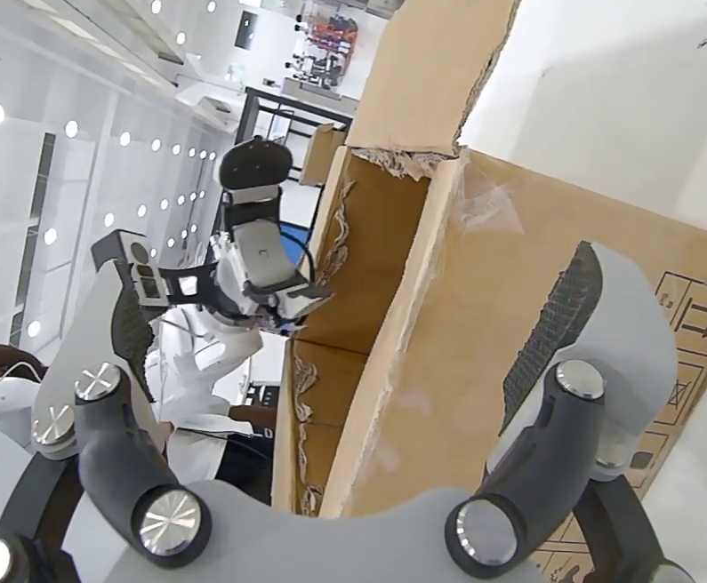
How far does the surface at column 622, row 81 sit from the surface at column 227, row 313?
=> 366 millimetres.
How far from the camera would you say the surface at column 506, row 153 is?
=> 432 millimetres.
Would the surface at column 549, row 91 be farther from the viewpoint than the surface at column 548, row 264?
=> Yes.
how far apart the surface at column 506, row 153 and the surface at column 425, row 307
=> 321 millimetres.
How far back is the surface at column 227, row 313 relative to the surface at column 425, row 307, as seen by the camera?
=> 206 millimetres.
